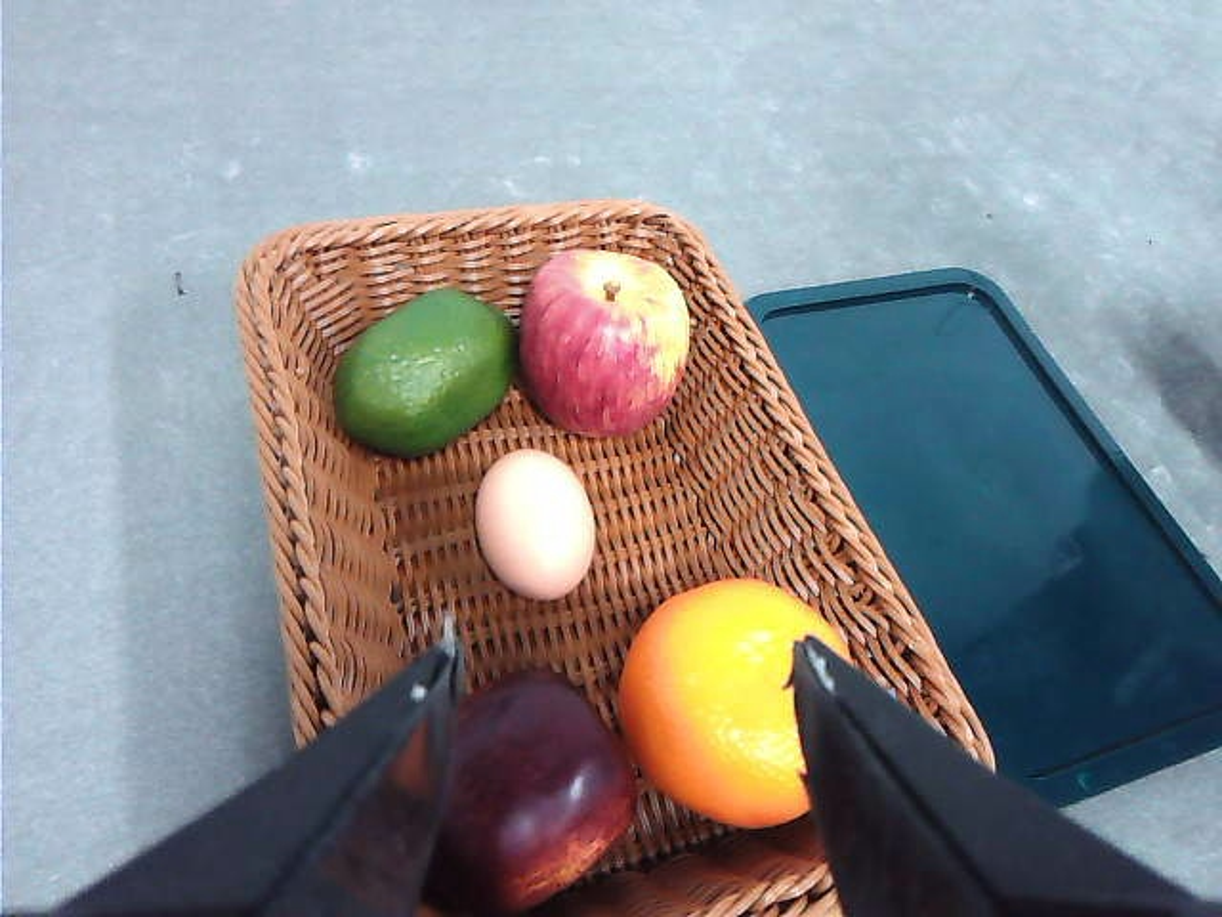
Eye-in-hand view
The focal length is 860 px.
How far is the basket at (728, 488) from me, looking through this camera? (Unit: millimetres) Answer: Close to 359 millimetres.
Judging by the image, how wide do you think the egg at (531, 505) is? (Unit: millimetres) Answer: 43 millimetres or so.
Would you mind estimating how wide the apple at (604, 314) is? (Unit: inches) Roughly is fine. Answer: About 3 inches across.
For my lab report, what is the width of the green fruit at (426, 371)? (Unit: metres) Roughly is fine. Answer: 0.05 metres
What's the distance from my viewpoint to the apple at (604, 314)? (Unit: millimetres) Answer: Estimated at 333 millimetres.
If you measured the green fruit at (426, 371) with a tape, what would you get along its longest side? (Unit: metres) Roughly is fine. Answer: Looks like 0.08 metres.
